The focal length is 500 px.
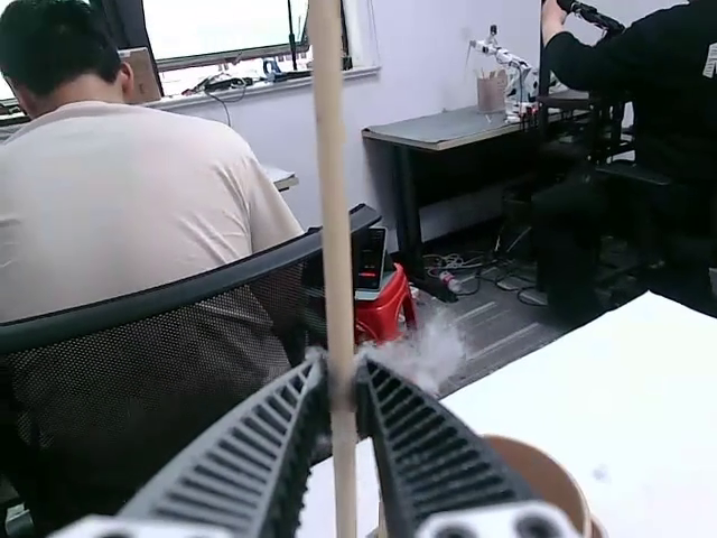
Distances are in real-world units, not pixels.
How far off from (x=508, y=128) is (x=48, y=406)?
1868 millimetres

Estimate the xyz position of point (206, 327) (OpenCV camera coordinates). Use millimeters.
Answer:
(-167, 63, 553)

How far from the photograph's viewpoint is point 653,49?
122.0cm

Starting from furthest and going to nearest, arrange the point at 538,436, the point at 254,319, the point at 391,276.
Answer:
the point at 391,276, the point at 254,319, the point at 538,436

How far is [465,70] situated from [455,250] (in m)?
0.89

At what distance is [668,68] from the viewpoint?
1211mm

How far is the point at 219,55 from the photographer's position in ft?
6.90

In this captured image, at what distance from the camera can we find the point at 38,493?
613 mm

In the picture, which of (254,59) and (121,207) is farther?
(254,59)

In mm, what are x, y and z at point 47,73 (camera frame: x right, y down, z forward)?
(-426, -268, 691)

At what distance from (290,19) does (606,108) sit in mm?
1343

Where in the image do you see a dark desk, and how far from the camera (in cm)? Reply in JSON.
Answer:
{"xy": [448, 128], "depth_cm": 212.3}

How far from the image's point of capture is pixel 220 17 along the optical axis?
2.06 metres

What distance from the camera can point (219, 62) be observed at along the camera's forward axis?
2109mm

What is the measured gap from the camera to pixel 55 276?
0.59 metres

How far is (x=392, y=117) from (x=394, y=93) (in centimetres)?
10.5

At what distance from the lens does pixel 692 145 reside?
4.164 ft
